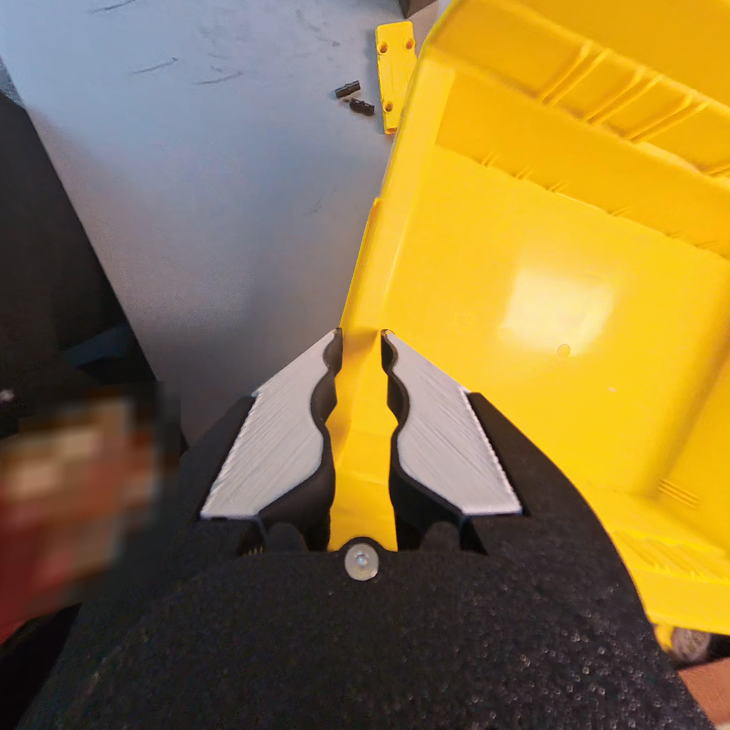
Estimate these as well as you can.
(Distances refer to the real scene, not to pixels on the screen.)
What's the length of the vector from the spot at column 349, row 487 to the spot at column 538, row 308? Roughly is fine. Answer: 18 cm
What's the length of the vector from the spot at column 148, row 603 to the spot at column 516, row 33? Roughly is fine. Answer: 21 cm
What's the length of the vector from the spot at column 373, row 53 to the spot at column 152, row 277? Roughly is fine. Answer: 21 cm
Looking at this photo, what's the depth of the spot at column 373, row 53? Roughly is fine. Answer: 20 cm
